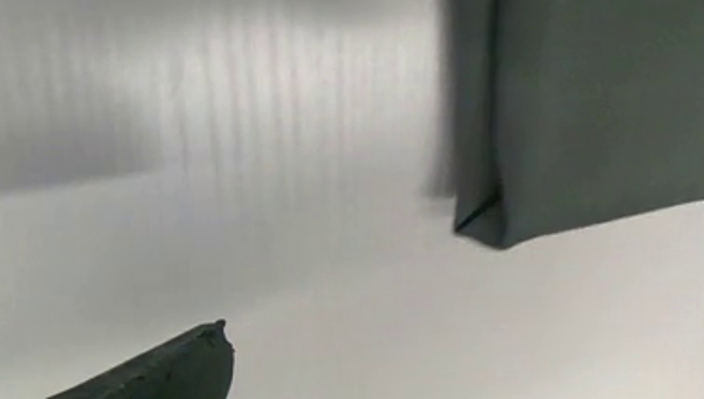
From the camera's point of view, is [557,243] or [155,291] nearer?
[155,291]

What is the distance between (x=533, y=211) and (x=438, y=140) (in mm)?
38

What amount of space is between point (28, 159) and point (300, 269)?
0.07 metres

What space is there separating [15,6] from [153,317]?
0.255 feet

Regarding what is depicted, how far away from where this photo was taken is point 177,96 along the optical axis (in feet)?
0.58

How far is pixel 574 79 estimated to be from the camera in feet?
0.67

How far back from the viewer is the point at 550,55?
0.20 m

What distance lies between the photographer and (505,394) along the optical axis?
10.54 inches

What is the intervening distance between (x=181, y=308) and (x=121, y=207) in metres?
0.03

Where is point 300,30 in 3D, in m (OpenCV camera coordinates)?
(-0.011, -0.037, 0.179)

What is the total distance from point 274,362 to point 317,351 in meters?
0.01

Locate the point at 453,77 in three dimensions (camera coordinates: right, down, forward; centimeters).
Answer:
(2.4, -3.0, 19.7)

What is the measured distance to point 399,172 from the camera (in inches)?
8.12

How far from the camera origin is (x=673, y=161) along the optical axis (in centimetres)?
23.5

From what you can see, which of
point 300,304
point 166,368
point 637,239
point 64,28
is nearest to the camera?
point 166,368

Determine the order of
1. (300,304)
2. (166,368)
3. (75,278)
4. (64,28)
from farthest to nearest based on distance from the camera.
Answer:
(300,304) → (75,278) → (64,28) → (166,368)

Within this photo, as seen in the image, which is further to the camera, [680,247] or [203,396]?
[680,247]

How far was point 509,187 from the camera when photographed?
21.4cm

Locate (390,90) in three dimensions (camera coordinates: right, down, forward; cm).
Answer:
(0.9, -2.6, 19.4)

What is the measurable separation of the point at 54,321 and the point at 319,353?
0.07 m

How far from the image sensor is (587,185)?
22.5cm

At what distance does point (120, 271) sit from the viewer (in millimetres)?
194

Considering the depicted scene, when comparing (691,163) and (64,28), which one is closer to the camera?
(64,28)
